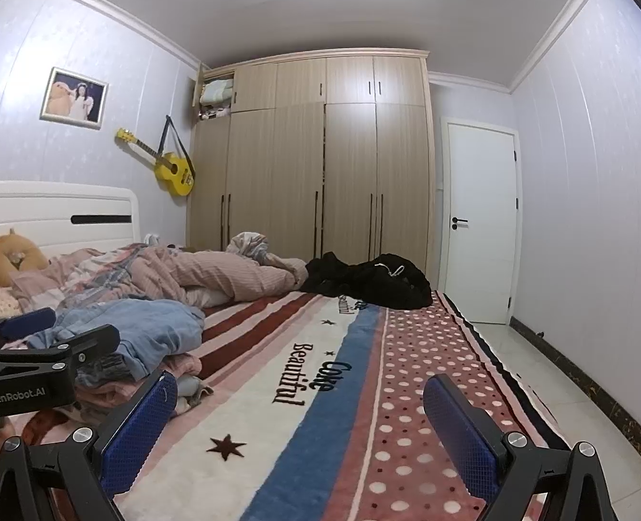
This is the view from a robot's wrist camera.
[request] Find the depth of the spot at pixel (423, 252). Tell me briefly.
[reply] Approximately 7.2 ft.
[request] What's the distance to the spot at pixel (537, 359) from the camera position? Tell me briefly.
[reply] It's 5.6 ft away.
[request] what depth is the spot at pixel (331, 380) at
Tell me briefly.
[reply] Maybe 1.8 ft.
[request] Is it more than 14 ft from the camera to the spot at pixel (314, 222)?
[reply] no
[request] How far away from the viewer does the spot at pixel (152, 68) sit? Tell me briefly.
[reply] Estimated at 5.9 ft.
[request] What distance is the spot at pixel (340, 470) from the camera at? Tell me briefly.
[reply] Close to 1.0 ft.
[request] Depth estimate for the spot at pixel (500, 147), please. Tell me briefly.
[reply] About 8.1 ft.
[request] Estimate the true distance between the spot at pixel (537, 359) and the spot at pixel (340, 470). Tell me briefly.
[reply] Just about 7.3 ft.
